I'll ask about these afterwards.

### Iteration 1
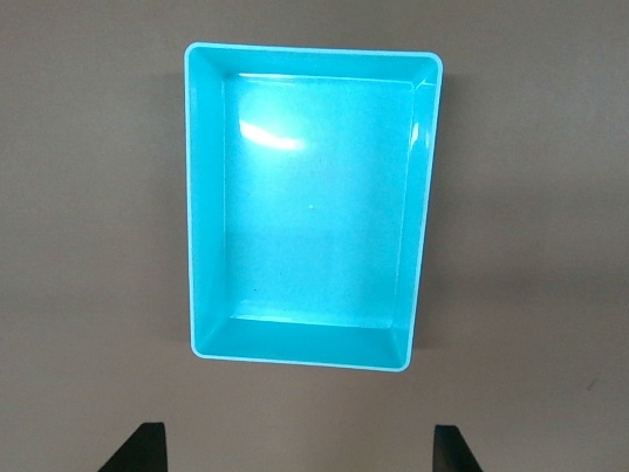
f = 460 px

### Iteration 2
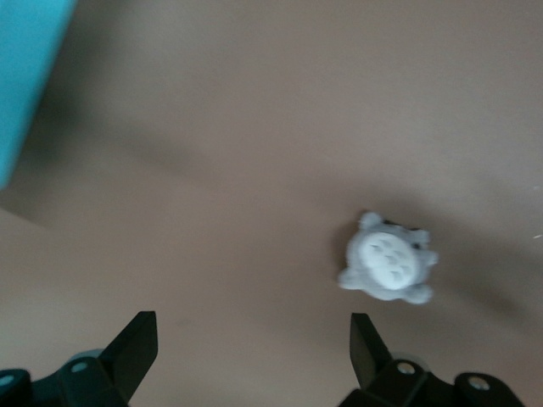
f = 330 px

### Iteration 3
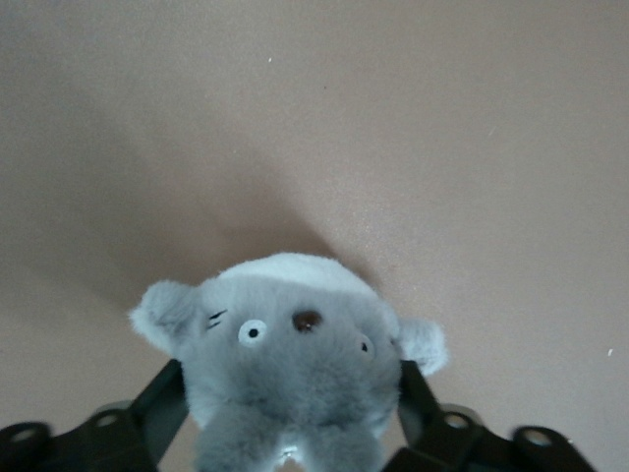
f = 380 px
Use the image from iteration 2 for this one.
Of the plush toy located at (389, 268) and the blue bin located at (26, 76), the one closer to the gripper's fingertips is the plush toy.
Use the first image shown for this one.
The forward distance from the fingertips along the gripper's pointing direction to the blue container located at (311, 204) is 40.2 cm.
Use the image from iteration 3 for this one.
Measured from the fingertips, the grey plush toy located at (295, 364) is 5.3 cm away.
